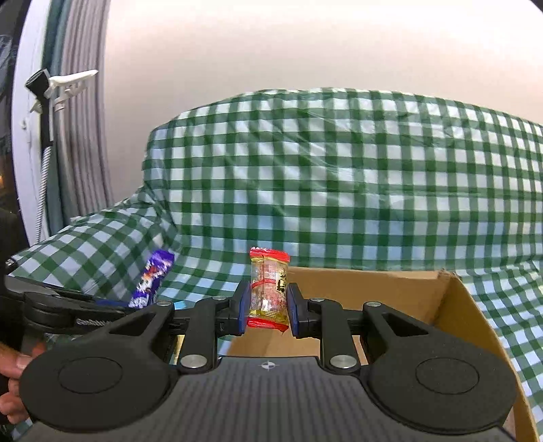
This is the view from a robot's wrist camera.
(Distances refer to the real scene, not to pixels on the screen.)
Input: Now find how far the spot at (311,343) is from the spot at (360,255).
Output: 27.2 centimeters
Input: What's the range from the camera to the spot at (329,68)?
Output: 63.3 centimeters
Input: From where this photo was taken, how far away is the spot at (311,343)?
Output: 34.1 centimeters
